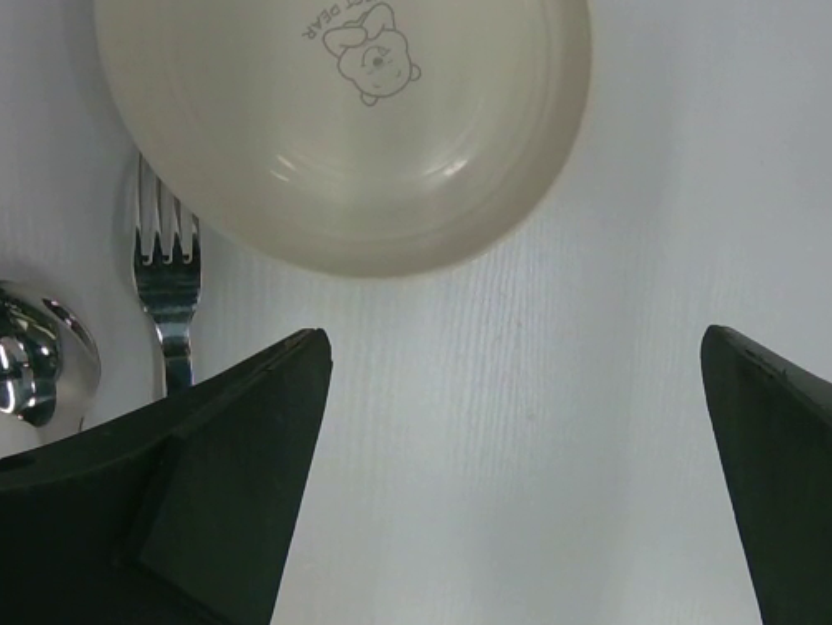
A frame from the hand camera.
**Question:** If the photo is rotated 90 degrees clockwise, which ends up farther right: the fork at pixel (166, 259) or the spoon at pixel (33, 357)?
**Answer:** the fork

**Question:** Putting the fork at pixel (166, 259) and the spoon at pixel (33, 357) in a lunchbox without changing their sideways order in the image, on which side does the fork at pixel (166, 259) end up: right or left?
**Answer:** right

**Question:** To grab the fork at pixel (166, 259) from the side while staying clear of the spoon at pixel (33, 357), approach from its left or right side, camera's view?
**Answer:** right

